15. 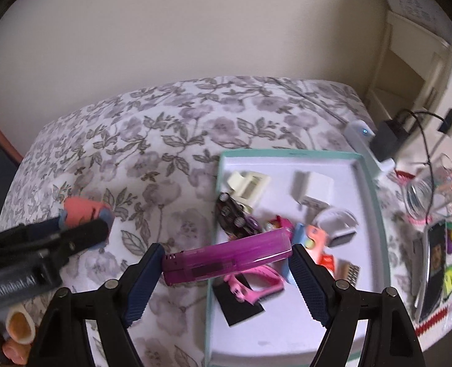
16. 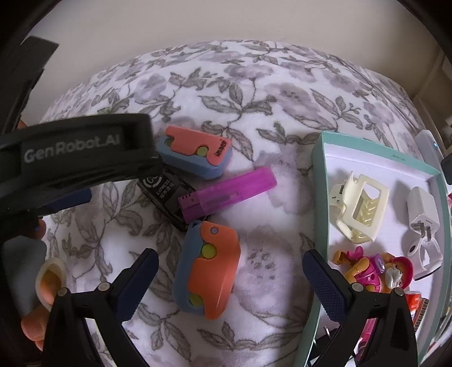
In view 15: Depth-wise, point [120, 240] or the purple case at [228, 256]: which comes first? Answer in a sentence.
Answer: Measured from the camera, the closer of point [120, 240] and the purple case at [228, 256] is the purple case at [228, 256].
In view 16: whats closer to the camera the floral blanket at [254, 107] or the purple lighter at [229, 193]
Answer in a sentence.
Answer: In the comparison between the floral blanket at [254, 107] and the purple lighter at [229, 193], the closer to the camera is the purple lighter.
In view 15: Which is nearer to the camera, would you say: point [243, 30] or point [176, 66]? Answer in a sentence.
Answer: Comparing point [243, 30] with point [176, 66], the nearer to the camera is point [243, 30].
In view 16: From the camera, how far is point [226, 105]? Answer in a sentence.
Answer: In camera coordinates, point [226, 105] has a depth of 18 centimeters.
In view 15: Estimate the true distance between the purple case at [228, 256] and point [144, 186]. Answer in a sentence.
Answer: Going straight from the purple case at [228, 256] to point [144, 186] covers 25 centimeters.
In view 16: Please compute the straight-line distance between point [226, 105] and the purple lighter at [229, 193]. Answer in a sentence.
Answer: The vector from point [226, 105] to the purple lighter at [229, 193] has a length of 12 centimeters.
